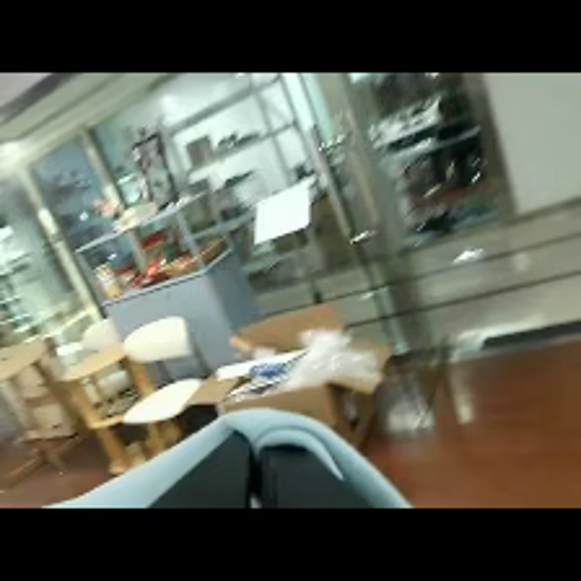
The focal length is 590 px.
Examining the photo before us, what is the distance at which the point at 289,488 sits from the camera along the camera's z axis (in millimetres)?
143

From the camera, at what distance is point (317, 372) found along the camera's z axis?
1875mm

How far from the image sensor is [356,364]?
188.4 centimetres

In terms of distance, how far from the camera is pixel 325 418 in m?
1.85

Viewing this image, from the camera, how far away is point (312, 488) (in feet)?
0.46
